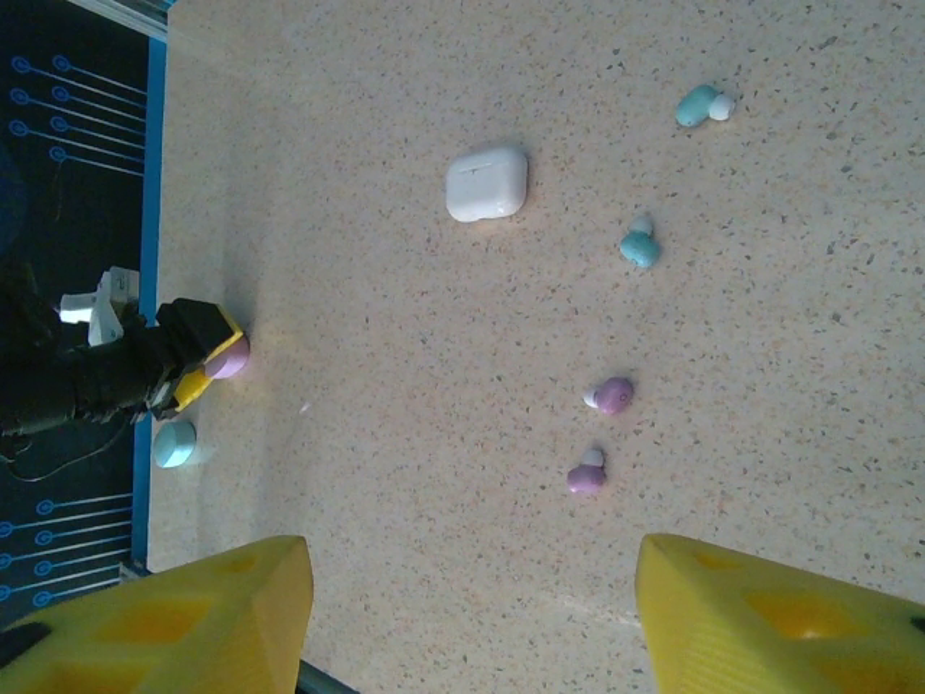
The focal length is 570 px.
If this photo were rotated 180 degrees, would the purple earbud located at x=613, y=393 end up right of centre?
No

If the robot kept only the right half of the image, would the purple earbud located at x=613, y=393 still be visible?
Yes

